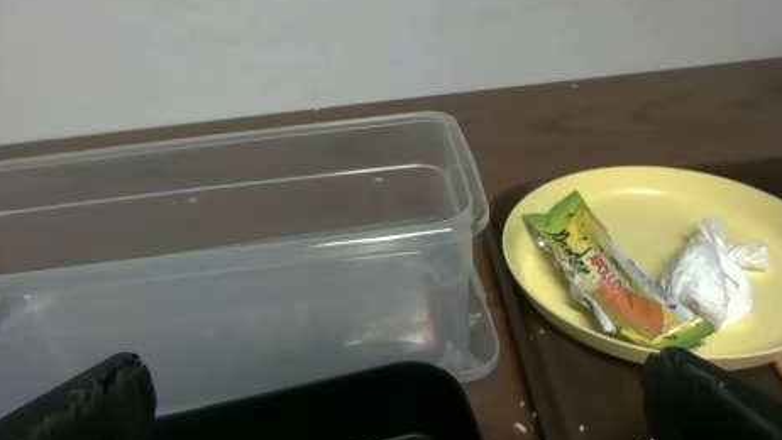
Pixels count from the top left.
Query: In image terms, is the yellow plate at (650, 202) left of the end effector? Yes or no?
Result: No.
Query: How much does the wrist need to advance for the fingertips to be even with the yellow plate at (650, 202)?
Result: About 10.8 inches.
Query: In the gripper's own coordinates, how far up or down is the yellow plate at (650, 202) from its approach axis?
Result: Down by 4.3 inches.
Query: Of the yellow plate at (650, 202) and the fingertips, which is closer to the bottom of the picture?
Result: The fingertips.
